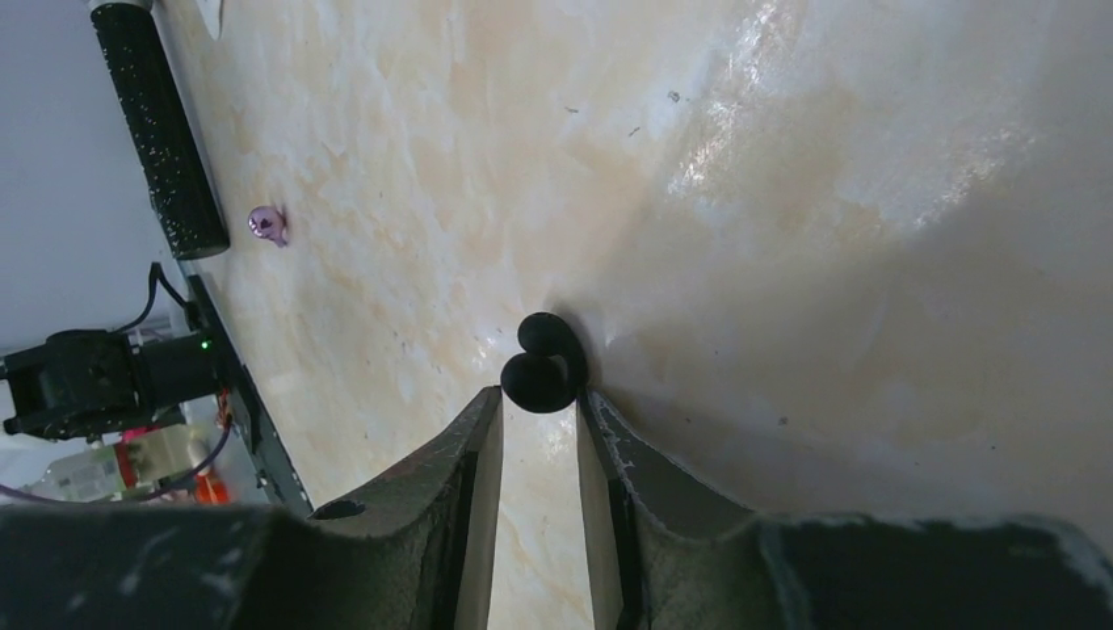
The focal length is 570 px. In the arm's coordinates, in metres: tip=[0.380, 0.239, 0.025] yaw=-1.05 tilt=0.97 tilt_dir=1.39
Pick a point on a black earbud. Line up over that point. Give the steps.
Black earbud: pixel (546, 370)
Spot straight below the gripper: (541, 397)
Offset right in the image ≈ 0.001 m
Offset up in the image ≈ 0.008 m
Image right, in the arm's axes = (cos(yaw), sin(yaw)) = (cos(-1.05), sin(-1.05)) = (0.498, -0.867)
Image up, in the arm's axes = (-sin(yaw), cos(yaw)) = (0.867, 0.498)
Move = offset right × image right + offset up × image up = 0.001 × (0.498, -0.867) + 0.008 × (0.867, 0.498) = (0.007, 0.003) m
Target = tip + move = (0.380, 0.239) + (0.007, 0.003) = (0.387, 0.242) m
Distance to move = √(0.007² + 0.003²) = 0.008 m
Lined up to begin with (within 0.02 m)? 0.008 < 0.02, so yes
